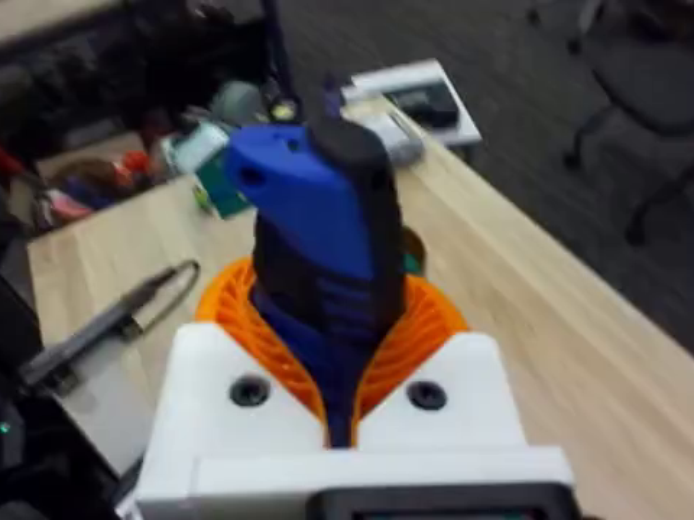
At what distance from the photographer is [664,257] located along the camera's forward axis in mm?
1860

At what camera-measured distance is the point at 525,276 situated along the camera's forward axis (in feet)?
2.595

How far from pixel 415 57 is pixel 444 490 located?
306.8cm

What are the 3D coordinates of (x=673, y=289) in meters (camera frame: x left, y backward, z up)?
(-1.060, -1.773, -0.096)

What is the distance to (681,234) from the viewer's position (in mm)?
1920

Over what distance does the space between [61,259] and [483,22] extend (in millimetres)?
2866

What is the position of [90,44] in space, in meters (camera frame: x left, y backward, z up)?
(1.514, -3.032, 1.277)

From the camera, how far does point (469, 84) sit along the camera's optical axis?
268.0 centimetres

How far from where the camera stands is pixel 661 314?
5.638 feet

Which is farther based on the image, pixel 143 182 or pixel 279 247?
pixel 143 182

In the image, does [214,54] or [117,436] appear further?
[214,54]

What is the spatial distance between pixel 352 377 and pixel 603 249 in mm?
1955

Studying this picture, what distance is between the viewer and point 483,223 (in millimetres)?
869

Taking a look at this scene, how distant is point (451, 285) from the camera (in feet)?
2.601

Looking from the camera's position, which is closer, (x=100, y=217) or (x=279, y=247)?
(x=279, y=247)

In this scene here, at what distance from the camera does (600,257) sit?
1.883 metres

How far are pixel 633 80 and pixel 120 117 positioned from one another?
229.3 centimetres
